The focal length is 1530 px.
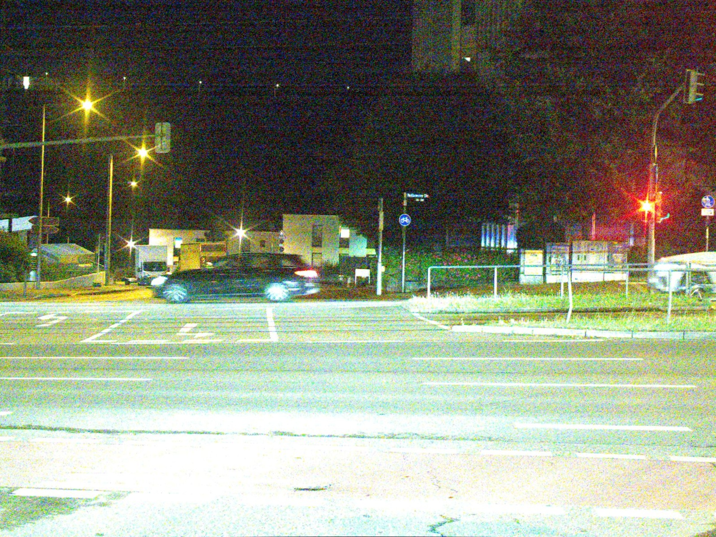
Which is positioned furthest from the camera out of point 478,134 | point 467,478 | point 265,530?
point 478,134

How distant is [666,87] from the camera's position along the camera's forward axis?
51.8 meters

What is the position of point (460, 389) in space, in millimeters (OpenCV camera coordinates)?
(1115, 1303, 16627)

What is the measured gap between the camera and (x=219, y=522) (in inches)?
344

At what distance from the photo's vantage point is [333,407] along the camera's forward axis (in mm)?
14679

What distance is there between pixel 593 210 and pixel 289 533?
43.7 m

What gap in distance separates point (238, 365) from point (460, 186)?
1535 inches

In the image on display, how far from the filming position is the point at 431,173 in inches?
2285

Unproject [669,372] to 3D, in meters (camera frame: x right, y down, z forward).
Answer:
(3.79, 1.26, 18.69)

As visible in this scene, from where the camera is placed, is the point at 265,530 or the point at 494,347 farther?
the point at 494,347

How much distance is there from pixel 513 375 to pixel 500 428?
189 inches

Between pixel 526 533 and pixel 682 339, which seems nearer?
pixel 526 533

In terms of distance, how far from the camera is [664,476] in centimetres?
1079

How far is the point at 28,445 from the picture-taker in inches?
464

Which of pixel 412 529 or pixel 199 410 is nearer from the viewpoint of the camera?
pixel 412 529

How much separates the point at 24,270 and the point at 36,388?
5009 centimetres

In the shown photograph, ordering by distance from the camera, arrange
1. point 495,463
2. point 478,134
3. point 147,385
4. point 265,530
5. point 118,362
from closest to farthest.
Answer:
point 265,530 → point 495,463 → point 147,385 → point 118,362 → point 478,134

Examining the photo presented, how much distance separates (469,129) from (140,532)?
50788 millimetres

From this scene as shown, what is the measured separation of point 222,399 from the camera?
15277mm

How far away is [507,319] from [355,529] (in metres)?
21.8

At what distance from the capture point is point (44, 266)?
228 ft

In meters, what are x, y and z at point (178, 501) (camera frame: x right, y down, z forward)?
(-1.09, 1.40, 9.30)

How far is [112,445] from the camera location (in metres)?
11.9
